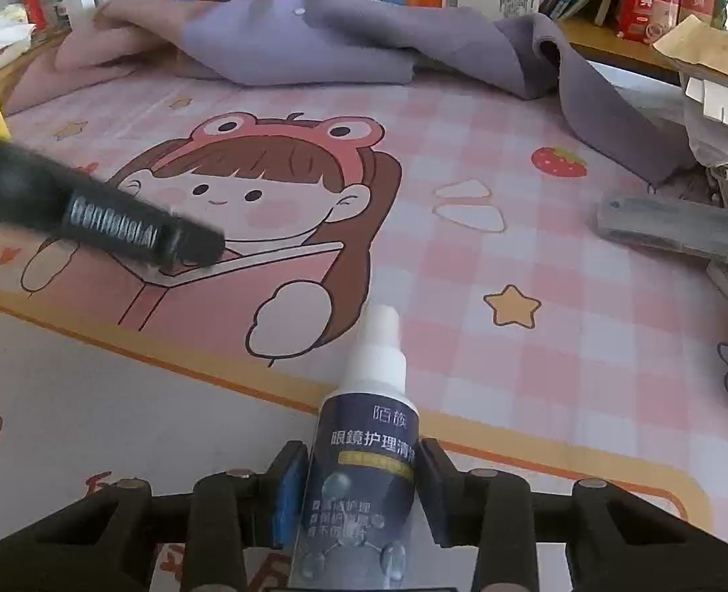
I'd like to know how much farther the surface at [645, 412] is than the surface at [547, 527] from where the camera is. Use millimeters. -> 91 mm
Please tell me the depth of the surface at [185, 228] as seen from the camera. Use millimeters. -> 148 mm
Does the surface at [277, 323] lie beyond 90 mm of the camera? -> Yes
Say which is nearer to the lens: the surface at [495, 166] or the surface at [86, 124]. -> The surface at [495, 166]
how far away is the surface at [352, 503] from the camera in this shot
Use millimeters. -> 110 mm
